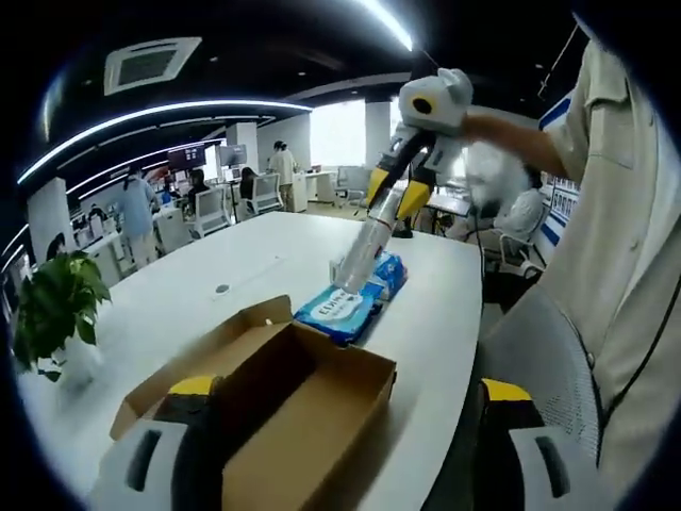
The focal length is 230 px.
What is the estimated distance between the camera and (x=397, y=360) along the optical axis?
0.344 meters

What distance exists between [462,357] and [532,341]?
129mm

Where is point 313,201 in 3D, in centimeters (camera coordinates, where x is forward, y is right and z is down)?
(476.3, -83.9, -168.6)

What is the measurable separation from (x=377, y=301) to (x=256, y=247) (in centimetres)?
53.0

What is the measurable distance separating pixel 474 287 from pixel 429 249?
24.8 cm

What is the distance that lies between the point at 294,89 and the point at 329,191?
8.052ft

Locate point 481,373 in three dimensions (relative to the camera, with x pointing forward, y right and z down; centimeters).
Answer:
(31.3, 22.4, 16.4)

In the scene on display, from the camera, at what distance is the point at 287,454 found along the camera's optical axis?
20.5 centimetres

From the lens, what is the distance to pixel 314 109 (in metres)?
4.110

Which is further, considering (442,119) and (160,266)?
(160,266)

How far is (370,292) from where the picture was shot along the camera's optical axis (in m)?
0.441

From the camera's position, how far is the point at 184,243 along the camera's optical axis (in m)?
2.328

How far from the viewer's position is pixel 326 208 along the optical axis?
4.367 m

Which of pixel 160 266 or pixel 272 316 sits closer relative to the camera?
pixel 272 316

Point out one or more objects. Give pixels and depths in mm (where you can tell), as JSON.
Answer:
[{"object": "box", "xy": [293, 421], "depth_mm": 248}, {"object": "beige shirt", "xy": [617, 277]}]

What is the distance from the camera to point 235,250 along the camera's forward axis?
2.484 feet

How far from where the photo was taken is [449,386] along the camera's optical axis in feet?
0.948
